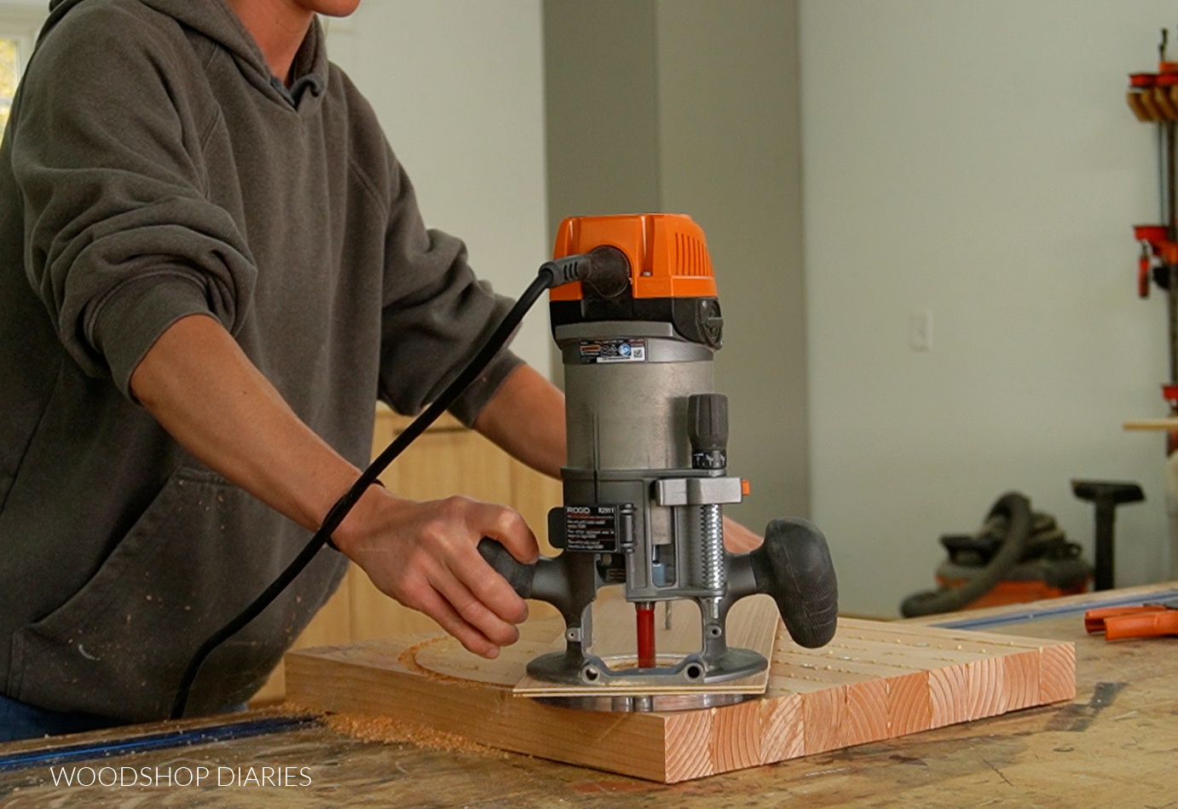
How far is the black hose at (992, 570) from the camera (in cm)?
490.6
